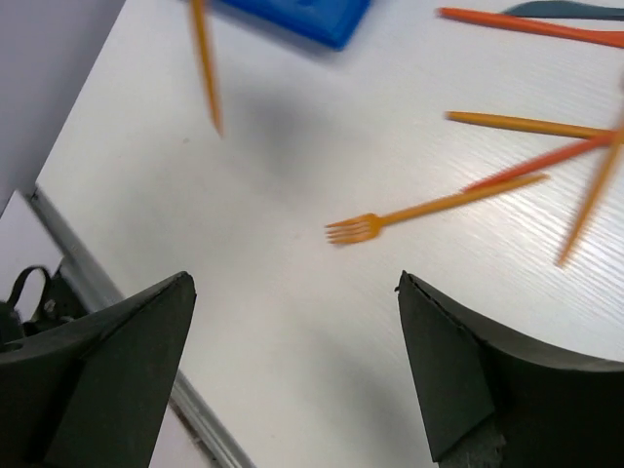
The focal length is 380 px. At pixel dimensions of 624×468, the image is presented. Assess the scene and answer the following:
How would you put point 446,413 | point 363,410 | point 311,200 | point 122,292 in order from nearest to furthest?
point 446,413 → point 363,410 → point 311,200 → point 122,292

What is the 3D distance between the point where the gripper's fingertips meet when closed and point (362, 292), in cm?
19.7

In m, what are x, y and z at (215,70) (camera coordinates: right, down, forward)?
(-0.114, -0.200, 0.449)

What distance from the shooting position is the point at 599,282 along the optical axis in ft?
0.858

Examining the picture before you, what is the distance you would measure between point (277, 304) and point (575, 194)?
0.870 feet

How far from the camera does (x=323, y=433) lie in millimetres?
339

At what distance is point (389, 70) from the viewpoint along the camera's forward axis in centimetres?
35.0

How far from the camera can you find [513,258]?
287 mm

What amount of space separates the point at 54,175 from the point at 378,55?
0.521 metres

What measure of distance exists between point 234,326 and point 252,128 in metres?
0.213

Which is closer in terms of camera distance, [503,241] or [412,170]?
[503,241]

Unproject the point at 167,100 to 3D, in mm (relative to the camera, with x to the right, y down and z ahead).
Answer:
(-185, -177, 484)

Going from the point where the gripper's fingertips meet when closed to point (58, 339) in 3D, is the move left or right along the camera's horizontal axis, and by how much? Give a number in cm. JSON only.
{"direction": "left", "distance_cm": 4.8}

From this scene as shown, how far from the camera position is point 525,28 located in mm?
300

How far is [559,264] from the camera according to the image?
273mm

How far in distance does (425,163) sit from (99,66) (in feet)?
1.679

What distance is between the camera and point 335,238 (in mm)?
355

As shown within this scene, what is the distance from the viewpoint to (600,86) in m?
0.274

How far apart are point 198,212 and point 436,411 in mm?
378

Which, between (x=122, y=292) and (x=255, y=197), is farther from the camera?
(x=122, y=292)

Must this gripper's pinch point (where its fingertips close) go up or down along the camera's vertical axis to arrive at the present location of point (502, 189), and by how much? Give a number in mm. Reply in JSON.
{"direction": "up", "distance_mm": 56}

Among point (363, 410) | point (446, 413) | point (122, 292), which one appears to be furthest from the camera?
point (122, 292)

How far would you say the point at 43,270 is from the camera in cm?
53.9

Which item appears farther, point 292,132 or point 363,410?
point 292,132

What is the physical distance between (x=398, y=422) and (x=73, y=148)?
0.576 m

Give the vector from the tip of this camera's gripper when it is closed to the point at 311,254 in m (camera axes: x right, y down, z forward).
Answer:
(0.006, -0.002, 0.215)

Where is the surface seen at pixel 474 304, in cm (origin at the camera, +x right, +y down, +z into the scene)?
(12.6, 5.0, 29.6)
